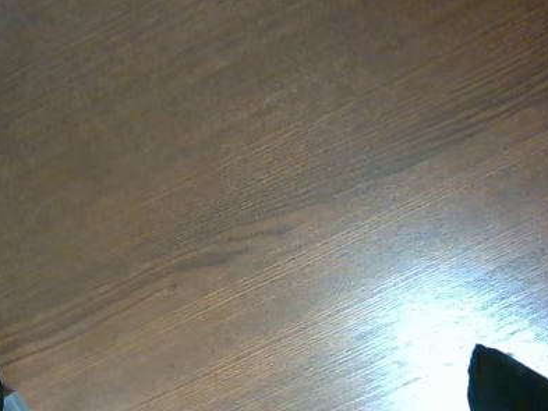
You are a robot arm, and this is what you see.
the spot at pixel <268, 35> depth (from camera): 35.0 cm
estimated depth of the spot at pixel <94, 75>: 33.4 cm
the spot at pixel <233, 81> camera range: 34.7 cm
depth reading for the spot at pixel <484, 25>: 37.2 cm
